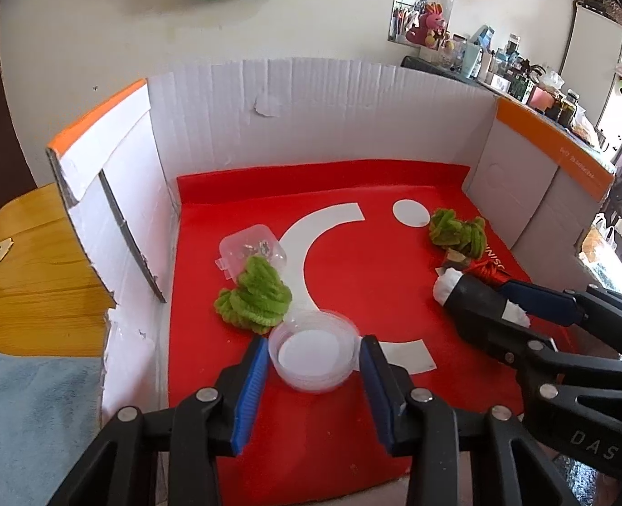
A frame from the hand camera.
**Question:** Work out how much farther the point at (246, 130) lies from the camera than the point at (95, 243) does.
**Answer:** 9.2 centimeters

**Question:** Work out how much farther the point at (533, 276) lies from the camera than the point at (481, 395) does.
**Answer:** 6.1 centimeters

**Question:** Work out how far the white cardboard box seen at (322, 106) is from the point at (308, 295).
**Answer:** 12.8 centimeters

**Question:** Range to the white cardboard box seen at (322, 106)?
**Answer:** 17.6 centimeters

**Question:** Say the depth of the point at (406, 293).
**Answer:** 16.1 centimeters

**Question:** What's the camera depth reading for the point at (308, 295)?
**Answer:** 15.6 centimeters

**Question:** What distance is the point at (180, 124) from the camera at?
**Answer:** 15.6 centimeters

